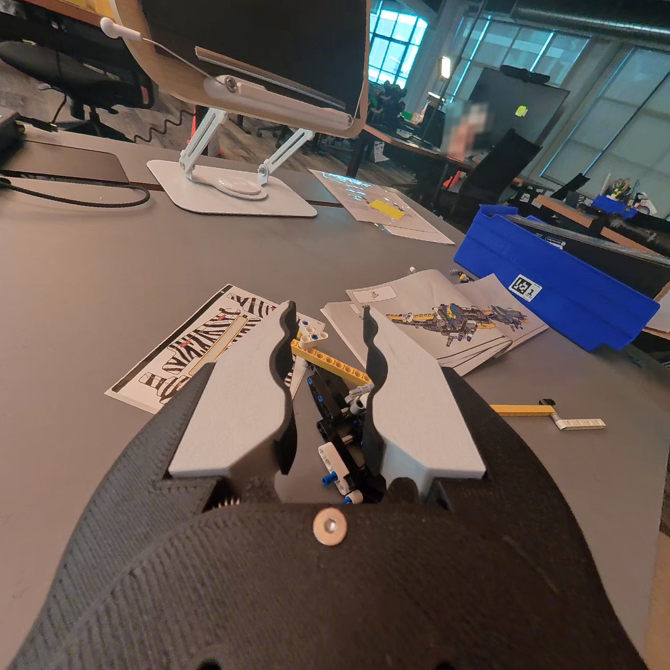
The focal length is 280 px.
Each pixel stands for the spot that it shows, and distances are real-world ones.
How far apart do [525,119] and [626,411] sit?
6.266m

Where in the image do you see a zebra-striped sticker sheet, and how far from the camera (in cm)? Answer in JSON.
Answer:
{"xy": [203, 348], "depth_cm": 21.6}

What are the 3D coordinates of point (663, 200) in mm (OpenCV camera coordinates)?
(5310, -2171, 4548)

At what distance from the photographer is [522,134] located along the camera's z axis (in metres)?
4.712

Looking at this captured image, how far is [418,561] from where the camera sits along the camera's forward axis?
46mm

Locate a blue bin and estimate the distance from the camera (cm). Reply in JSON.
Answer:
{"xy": [565, 282], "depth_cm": 42.5}

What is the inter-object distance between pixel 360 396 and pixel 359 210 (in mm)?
501

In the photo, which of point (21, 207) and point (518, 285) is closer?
point (21, 207)

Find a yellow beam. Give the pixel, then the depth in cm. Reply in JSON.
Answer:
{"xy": [329, 362], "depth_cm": 21.3}

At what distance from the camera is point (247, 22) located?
271 mm

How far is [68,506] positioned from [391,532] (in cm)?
16.0

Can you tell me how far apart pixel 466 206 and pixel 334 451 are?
266.3 cm

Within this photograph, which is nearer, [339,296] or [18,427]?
[18,427]

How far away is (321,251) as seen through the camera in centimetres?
39.5

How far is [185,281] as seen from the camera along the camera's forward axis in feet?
0.859

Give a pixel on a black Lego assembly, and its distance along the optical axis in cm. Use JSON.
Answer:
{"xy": [337, 417], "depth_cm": 19.2}

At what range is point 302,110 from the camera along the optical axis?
33.6 cm

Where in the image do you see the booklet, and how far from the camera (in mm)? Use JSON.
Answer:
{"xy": [435, 319], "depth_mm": 331}

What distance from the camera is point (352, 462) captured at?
17.8 cm

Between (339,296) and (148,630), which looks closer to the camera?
(148,630)

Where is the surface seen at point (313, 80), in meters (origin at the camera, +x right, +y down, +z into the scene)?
(-0.027, -0.311, 0.343)

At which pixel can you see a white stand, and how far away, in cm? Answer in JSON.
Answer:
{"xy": [232, 192], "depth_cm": 42.1}

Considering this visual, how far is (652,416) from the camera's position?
0.356 m
